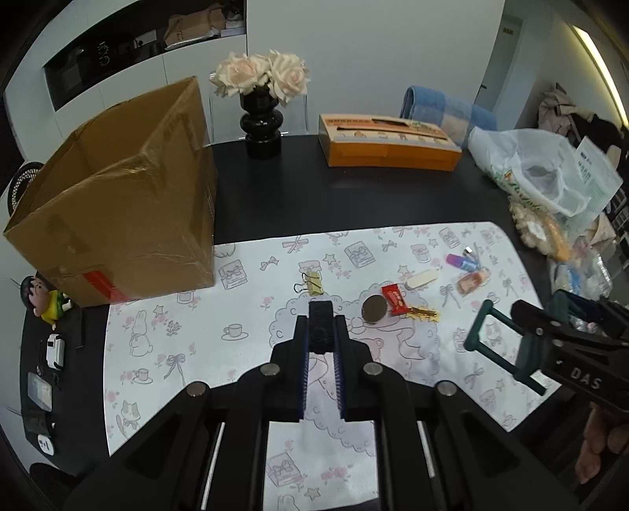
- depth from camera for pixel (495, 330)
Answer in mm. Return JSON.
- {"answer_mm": 309}
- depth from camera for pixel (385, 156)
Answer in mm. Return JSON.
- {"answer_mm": 479}
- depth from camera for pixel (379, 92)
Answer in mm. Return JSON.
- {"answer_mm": 1095}
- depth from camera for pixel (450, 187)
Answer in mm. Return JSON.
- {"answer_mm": 494}
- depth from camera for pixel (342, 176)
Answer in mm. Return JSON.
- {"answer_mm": 472}
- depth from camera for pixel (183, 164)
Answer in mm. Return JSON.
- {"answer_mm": 229}
